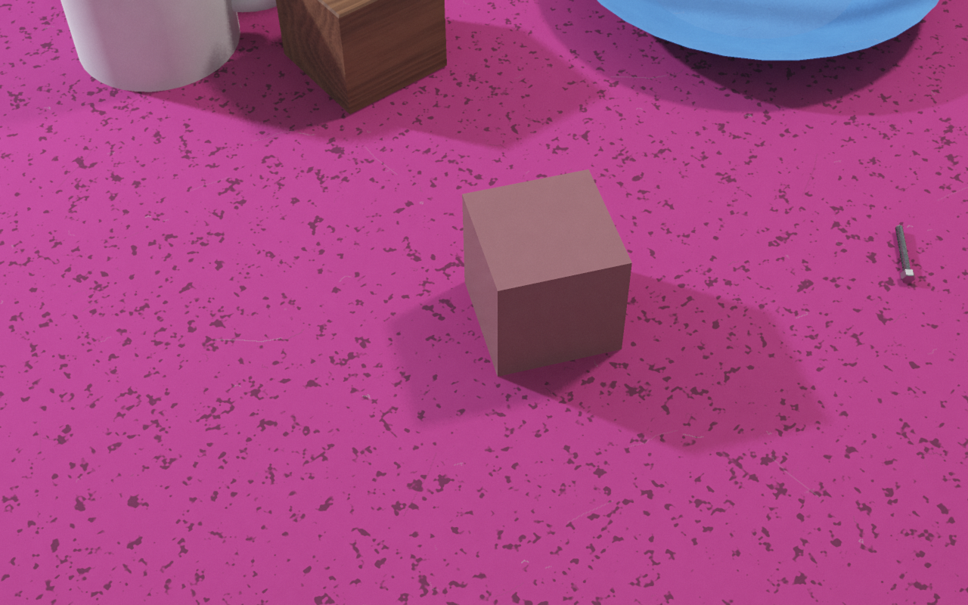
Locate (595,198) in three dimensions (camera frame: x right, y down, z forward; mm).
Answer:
(39, -37, 452)

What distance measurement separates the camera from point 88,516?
0.42 m

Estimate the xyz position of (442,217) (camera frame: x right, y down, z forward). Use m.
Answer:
(-0.017, -0.034, 0.512)

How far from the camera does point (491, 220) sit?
1.461 ft

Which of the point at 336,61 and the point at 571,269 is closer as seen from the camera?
the point at 571,269

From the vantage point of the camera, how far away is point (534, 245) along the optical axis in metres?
0.44

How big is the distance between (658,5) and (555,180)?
17.2 cm

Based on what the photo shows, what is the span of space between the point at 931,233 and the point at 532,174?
6.28 inches

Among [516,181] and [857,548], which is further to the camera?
[516,181]

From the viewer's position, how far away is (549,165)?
53.0 centimetres

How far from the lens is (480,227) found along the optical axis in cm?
44.3

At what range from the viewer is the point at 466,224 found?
17.99 inches

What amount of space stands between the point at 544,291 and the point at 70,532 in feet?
0.57

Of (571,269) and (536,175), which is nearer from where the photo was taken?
(571,269)

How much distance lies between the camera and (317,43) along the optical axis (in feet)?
1.78

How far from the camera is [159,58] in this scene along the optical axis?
550mm

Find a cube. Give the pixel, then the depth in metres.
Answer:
[544, 271], 0.430 metres

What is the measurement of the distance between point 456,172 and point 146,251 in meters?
0.13
